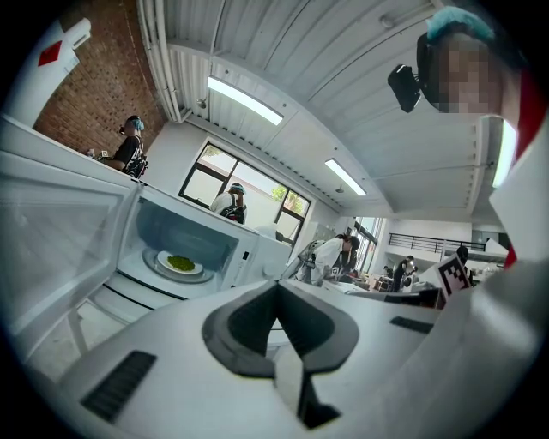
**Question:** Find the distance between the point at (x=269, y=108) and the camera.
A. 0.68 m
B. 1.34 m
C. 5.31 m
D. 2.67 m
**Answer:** B

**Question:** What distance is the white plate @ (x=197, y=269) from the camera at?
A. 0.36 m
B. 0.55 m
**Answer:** A

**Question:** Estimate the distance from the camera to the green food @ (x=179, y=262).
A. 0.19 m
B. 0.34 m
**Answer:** B

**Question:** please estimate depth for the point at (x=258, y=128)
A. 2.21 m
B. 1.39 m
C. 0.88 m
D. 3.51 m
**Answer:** A

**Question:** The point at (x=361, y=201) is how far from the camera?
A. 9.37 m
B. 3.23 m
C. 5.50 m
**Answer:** B

